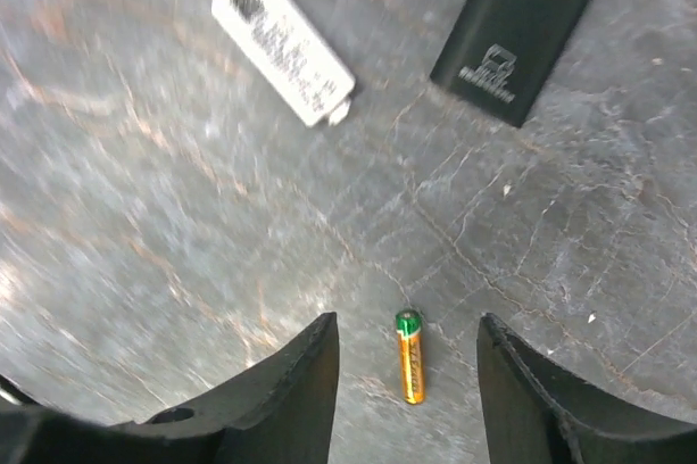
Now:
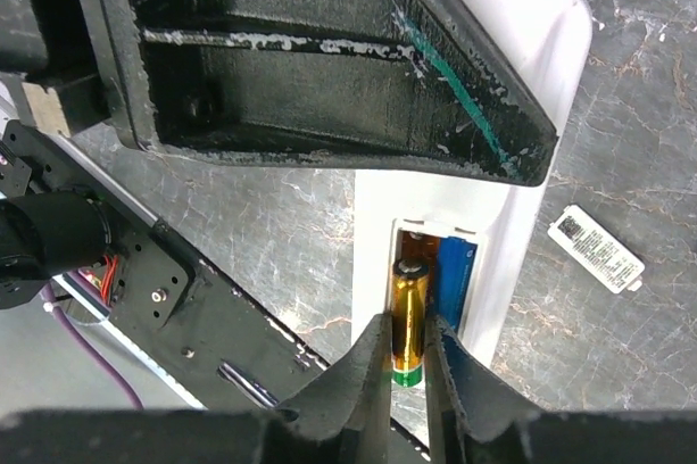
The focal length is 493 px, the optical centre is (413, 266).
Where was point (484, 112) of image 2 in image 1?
moved
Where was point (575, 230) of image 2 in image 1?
[255, 11]
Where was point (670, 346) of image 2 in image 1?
[385, 223]
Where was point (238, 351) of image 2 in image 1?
out of view
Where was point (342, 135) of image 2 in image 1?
moved
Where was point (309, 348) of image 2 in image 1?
out of view
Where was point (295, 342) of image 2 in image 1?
out of view
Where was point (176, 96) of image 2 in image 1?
moved
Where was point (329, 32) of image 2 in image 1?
moved
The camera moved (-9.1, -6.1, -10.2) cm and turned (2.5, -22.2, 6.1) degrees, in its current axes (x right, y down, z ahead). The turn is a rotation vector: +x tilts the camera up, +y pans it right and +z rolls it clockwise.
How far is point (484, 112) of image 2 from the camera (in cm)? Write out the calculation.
Same point in image 1: it moved, so can't triangulate
Estimated depth ≈ 9.6 cm
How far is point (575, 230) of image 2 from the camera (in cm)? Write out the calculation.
Same point in image 1: (255, 11)
Lens distortion: small
Without the rotation = (255, 11) rotated by (-2.5, 22.2, -6.1) degrees = (429, 57)
Parallax in y = 57 − 230 = -173 px
Pixels from centre = 57 − 266 = -209 px
Depth = (focal length × move down − pixels from centre × move ahead) / parallax = (493 × (-6.1) − (-209) × (-10.2)) / (-173) = (-3007.3 − 2131.8) / (-173) = -5139.1 / (-173) = 29.7 cm
